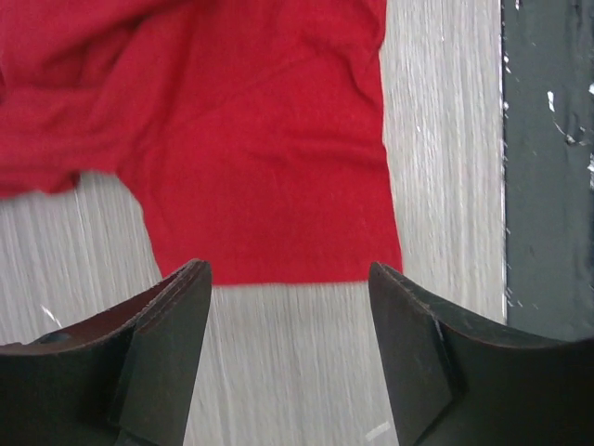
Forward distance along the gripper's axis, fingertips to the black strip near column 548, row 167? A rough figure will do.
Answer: 112 mm
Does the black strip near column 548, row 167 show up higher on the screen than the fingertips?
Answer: yes
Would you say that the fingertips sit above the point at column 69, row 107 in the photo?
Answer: no
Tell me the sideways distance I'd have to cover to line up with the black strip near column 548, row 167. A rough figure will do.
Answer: right: 182 mm
